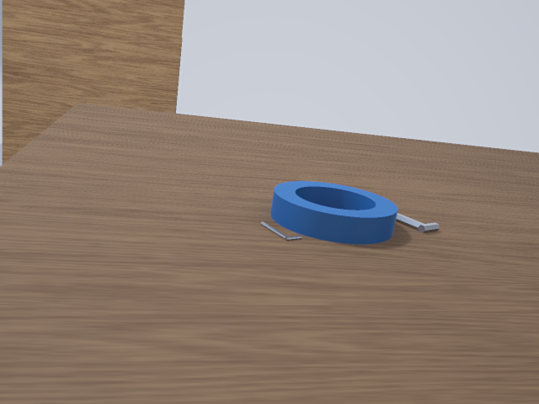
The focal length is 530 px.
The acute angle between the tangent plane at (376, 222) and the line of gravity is 0 degrees.
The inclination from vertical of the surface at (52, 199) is 90 degrees.
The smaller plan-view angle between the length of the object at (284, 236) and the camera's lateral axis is 57 degrees.
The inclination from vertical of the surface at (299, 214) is 0 degrees.
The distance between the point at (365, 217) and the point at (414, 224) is 92 mm.
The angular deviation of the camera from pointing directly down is 75 degrees.
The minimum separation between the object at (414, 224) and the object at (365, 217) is 13 mm.
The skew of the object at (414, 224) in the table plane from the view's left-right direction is 53 degrees.
